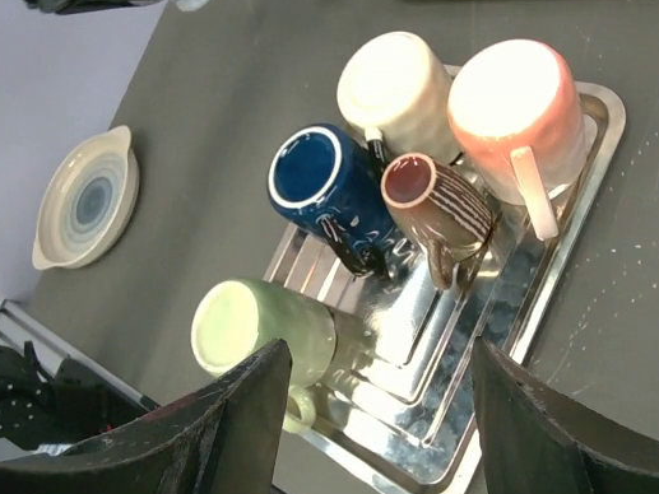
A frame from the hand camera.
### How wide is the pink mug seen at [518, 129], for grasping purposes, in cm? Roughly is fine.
~8 cm

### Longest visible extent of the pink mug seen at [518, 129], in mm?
~115 mm

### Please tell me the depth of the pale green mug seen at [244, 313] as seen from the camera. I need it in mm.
~375 mm

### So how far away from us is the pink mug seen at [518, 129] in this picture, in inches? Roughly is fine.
~12 in

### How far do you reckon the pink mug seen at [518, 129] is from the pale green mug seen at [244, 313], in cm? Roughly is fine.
~23 cm

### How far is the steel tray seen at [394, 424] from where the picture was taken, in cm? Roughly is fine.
~39 cm

